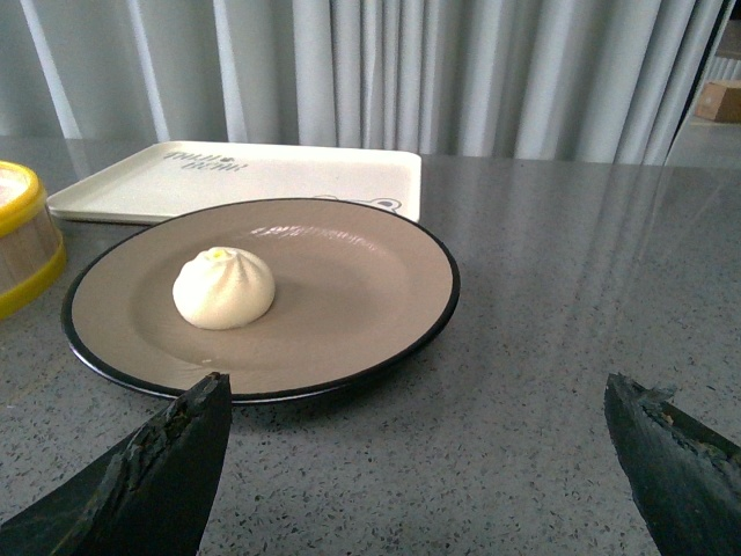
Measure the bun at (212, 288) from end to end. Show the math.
Actual size ~ 5.8 cm
Endpoints: (173, 288), (274, 288)
Size in the image = 274 - 173 = 101 px
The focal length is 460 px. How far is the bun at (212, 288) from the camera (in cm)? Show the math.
Distance = focal length * actual size / size in the image = 460 * 5.8 / 101 = 26.4 cm
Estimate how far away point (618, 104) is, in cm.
64.3
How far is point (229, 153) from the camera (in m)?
0.673
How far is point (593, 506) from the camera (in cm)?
19.8
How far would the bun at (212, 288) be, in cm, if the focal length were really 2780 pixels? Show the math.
Distance = focal length * actual size / size in the image = 2780 * 5.8 / 101 = 159.6 cm
